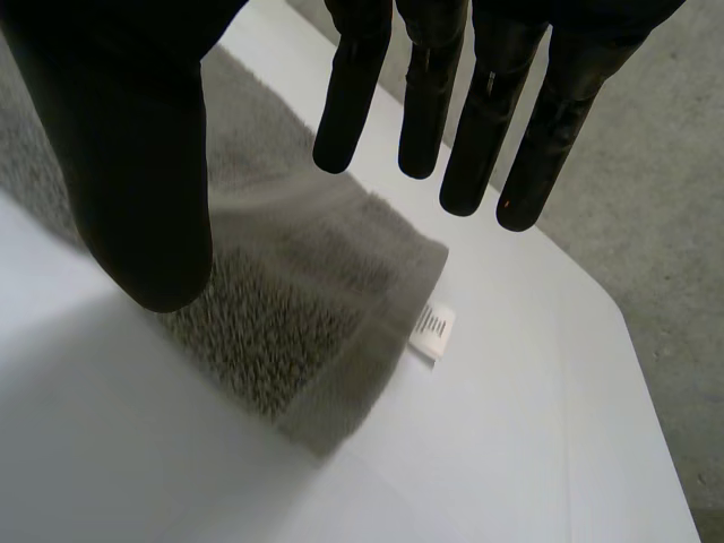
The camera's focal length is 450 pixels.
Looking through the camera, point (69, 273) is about 14.4cm away.
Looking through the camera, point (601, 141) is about 56.9cm away.
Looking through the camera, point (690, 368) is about 62.9cm away.
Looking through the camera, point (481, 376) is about 25.3cm away.
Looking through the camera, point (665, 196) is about 56.5cm away.
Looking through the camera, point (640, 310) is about 62.5cm away.
